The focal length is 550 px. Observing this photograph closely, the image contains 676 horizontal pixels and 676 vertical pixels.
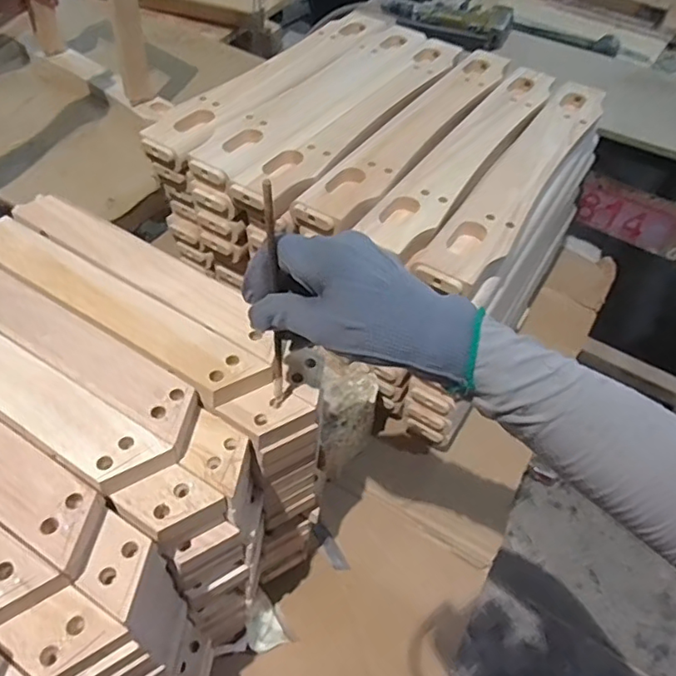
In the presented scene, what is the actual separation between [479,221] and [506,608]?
1111mm

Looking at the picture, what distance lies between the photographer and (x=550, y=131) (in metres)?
0.721

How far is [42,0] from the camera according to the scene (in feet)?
3.632

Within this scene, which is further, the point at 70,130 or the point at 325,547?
the point at 70,130

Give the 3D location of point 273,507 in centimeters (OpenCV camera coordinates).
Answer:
(-5.7, 15.0, 49.2)

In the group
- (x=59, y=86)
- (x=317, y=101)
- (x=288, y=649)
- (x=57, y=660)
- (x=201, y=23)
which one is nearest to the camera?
(x=57, y=660)

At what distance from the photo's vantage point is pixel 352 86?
2.576ft

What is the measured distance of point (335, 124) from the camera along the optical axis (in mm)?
700

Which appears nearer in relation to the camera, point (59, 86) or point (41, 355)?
point (41, 355)

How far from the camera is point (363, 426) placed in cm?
68.3

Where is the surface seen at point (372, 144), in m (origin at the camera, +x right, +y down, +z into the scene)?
(0.042, -0.235, 0.672)

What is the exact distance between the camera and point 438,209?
1.966 ft

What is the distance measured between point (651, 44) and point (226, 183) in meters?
1.419

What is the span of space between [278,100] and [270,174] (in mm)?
165

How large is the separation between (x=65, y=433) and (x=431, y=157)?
501 millimetres

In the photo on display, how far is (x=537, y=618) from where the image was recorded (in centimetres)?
133.6

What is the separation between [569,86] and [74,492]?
2.695 ft

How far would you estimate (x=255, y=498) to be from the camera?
454mm

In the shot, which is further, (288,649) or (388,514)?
(388,514)

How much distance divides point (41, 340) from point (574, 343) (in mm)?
838

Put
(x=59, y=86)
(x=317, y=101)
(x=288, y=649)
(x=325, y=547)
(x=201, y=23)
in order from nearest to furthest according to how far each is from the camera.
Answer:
(x=288, y=649)
(x=325, y=547)
(x=317, y=101)
(x=59, y=86)
(x=201, y=23)

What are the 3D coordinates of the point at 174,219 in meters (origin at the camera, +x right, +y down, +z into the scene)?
(-0.221, -0.160, 0.750)

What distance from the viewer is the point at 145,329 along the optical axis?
428mm
